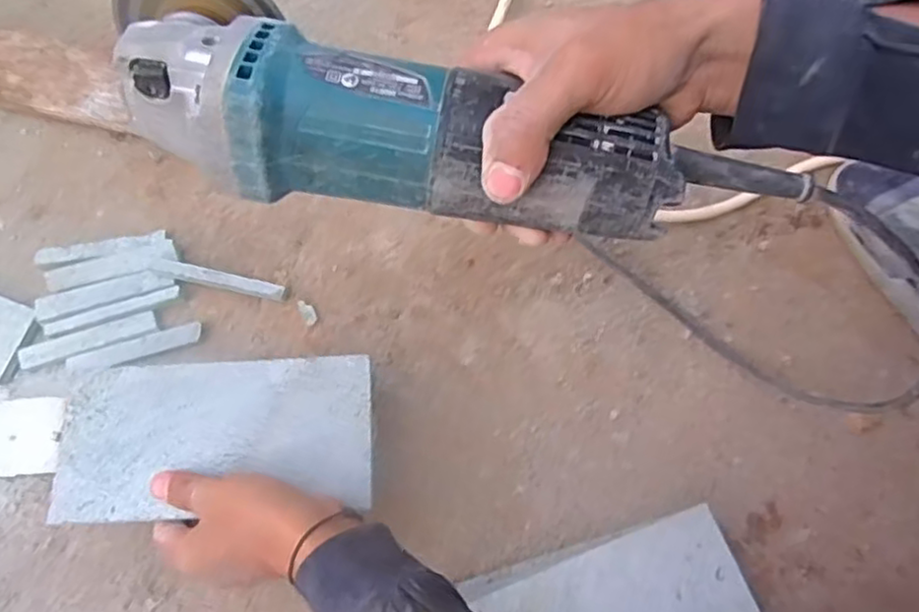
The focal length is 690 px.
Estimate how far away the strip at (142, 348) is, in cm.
50.8
